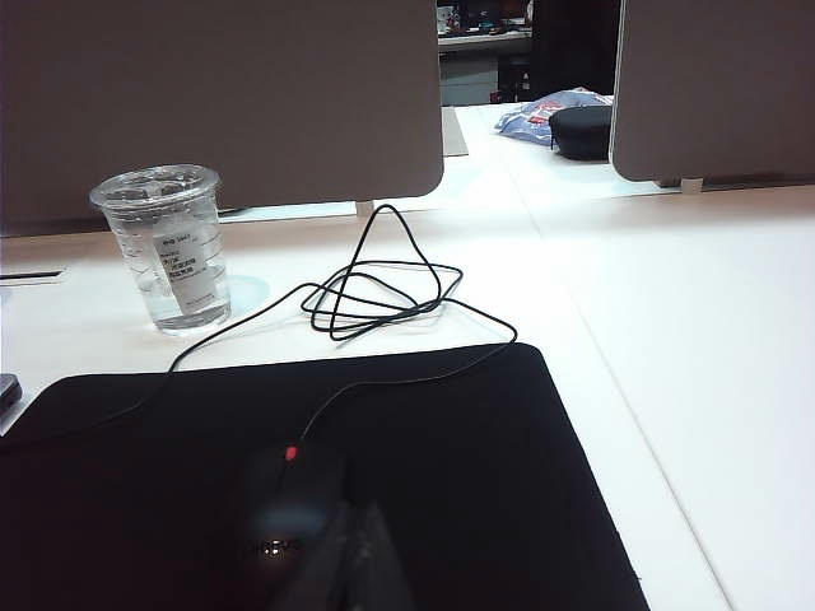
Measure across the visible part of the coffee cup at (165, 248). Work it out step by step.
Real span ≈ 13.5 cm
Edges: (150, 168), (182, 329)
Apparent span = √((182 − 150)² + (329 − 168)²) = 164 px
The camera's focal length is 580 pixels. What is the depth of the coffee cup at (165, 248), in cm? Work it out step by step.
Depth = focal length × real span ÷ apparent span = 580 × 13.5 ÷ 164 = 47.7 cm
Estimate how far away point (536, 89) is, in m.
3.074
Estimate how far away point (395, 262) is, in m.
0.587
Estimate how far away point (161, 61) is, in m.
0.637
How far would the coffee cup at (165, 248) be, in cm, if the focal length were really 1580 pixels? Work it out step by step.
Depth = focal length × real span ÷ apparent span = 1580 × 13.5 ÷ 164 = 130.1 cm
